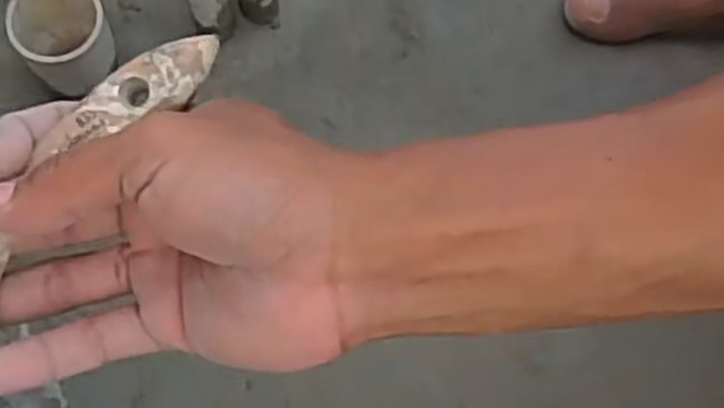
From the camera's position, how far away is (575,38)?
1.670ft

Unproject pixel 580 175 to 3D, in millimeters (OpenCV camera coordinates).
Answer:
(71, -9, 291)

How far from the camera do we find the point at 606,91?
49.4 cm

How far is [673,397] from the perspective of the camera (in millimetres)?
454

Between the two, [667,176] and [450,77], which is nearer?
[667,176]

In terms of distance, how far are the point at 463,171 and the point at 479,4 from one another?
0.254 meters

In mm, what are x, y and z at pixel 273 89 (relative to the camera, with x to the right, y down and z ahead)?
(-50, -64, 485)

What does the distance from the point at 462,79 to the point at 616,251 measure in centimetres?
22.3

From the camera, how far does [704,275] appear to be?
29.9cm

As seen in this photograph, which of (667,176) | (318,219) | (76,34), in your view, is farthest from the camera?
(76,34)

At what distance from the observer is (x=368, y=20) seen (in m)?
0.506

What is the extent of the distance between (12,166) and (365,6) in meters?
0.273

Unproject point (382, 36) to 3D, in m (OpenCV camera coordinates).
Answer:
(0.011, -0.096, 0.504)

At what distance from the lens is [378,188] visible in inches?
10.77

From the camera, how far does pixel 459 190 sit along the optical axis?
281 millimetres

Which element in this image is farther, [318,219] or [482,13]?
[482,13]

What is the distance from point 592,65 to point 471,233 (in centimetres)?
25.7

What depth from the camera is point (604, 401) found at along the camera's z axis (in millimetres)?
451

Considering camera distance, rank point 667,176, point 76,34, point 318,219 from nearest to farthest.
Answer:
point 318,219 < point 667,176 < point 76,34

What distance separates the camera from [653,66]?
50.4cm

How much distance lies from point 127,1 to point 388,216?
28.8cm

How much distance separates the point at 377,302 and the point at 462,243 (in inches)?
1.28
